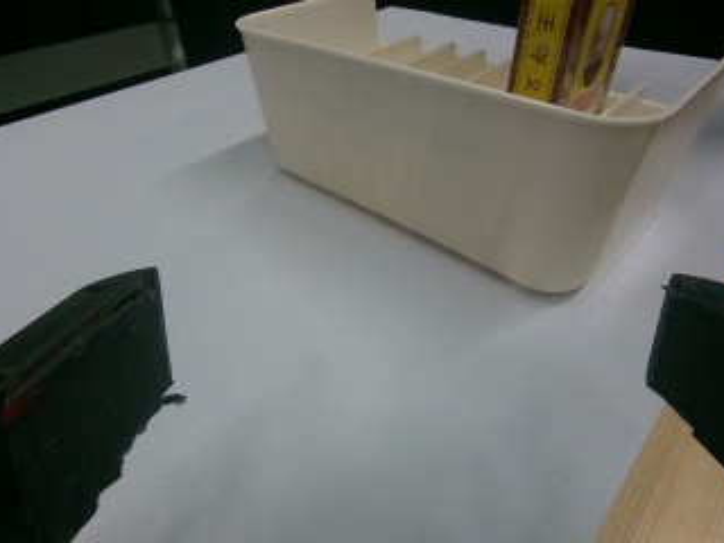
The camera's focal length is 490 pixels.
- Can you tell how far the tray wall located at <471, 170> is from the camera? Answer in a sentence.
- From where the picture was taken, the tray wall located at <471, 170> is about 8.4 inches away.
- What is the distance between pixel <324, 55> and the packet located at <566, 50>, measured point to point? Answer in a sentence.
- The estimated distance from the packet located at <566, 50> to pixel <324, 55> is 4.2 inches.
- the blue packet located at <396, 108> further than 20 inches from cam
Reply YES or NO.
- I can't see the blue packet here.
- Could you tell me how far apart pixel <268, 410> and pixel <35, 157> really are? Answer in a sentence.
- Measured in 3D, the distance from pixel <268, 410> to pixel <35, 157> is 12.2 inches.
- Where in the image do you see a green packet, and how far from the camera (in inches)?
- No green packet in view, so I can't say.
